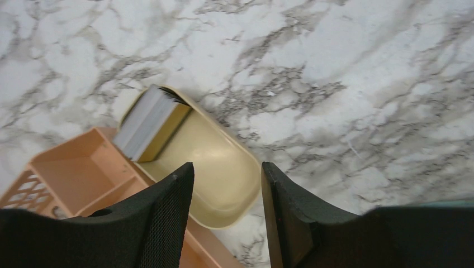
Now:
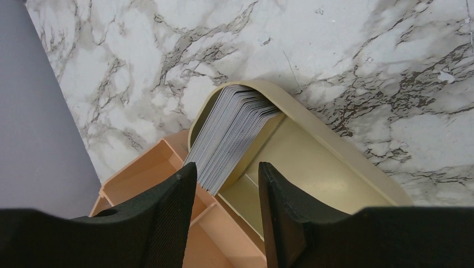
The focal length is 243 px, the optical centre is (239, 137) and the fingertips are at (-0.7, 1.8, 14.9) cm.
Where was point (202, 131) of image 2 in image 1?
[131, 114]
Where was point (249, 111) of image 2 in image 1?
[167, 99]
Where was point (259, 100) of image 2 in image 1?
[174, 96]
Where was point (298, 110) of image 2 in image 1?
[200, 108]
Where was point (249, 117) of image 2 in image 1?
[166, 102]
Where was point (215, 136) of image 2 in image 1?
[142, 115]
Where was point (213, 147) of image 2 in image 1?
[140, 122]
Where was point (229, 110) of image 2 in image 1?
[153, 98]
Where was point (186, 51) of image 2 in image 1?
[121, 70]
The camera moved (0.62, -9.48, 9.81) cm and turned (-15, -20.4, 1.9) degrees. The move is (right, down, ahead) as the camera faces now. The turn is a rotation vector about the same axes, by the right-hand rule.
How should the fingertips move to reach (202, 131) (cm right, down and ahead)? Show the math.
Same point in image 1: (131, 114)
Lens distortion: small
With the camera's turn undone = (131, 114) rotated by (15, 20.4, -1.9) degrees = (219, 53)
Shift in y = 53 - 131 = -78 px
Pixels from centre = 53 - 137 = -84 px
Depth = (focal length * move down - pixels from centre * move ahead) / shift = (243 * (-9.48) - (-84) * 9.81) / (-78) = (-2303.64 - (-824.04)) / (-78) = -1479.6 / (-78) = 19.0 cm
Right of the camera = (x - centre x) * depth / focal length = (202 - 239) * 19.0 / 243 = -2.9 cm
Down from the camera = (y - centre y) * depth / focal length = (131 - 137) * 19.0 / 243 = -0.5 cm
Offset = (right, down, depth) - fingertips = (-2.9, -0.5, 19.0) - (-0.7, 1.8, 14.9) = (-2.2, -2.3, 4.1) cm
Is that point where the fingertips would close? no
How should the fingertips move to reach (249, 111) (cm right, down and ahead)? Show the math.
Same point in image 1: (167, 99)
Lens distortion: small
With the camera's turn undone = (167, 99) rotated by (15, 20.4, -1.9) degrees = (252, 33)
Shift in y = 33 - 111 = -78 px
Pixels from centre = 33 - 137 = -104 px
Depth = (focal length * move down - pixels from centre * move ahead) / shift = (243 * (-9.48) - (-104) * 9.81) / (-78) = (-2303.64 - (-1020.24)) / (-78) = -1283.4 / (-78) = 16.5 cm
Right of the camera = (x - centre x) * depth / focal length = (249 - 239) * 16.5 / 243 = 0.7 cm
Down from the camera = (y - centre y) * depth / focal length = (111 - 137) * 16.5 / 243 = -1.8 cm
Offset = (right, down, depth) - fingertips = (0.7, -1.8, 16.5) - (-0.7, 1.8, 14.9) = (1.4, -3.6, 1.6) cm
Is that point where the fingertips would close? no
